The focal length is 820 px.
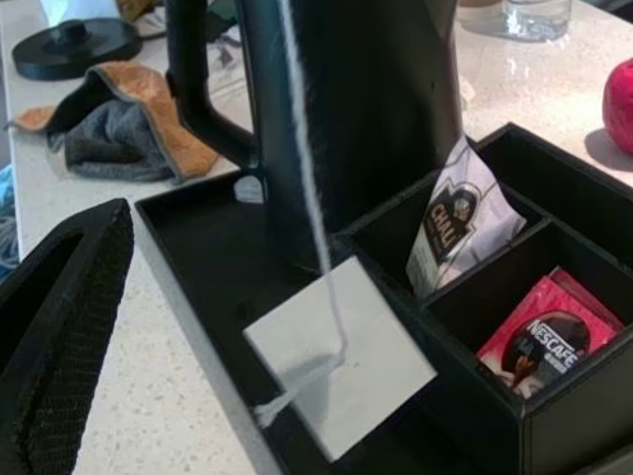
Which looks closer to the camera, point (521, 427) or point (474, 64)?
point (521, 427)

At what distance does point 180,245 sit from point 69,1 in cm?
50.2

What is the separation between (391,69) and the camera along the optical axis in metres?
0.45

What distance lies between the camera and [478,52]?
81.3 centimetres

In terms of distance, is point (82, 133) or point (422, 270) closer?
point (422, 270)

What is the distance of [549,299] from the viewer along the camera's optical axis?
1.277 ft

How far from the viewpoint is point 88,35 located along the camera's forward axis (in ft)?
3.03

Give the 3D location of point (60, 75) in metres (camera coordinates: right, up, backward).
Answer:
(-0.264, 0.168, -0.882)

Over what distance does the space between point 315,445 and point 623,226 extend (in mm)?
186

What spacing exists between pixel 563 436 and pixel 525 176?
164mm

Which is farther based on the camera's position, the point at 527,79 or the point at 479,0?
the point at 479,0

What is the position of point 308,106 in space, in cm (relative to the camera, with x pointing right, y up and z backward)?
(-0.3, 7.3, -46.5)

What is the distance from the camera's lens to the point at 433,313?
38.9 centimetres

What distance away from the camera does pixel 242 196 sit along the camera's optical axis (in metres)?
0.59

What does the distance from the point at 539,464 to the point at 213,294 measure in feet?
0.83

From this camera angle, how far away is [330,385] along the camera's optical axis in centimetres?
36.8

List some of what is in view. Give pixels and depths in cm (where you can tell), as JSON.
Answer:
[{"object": "red sachet", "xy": [548, 339], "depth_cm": 37.5}, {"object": "square paper tag", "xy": [338, 359], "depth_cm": 37.3}, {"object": "black kettle", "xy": [344, 66], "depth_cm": 44.9}, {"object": "string", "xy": [291, 51]}, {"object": "white CHALI sachet", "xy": [459, 224], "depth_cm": 42.1}]

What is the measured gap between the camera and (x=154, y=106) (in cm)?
68.7
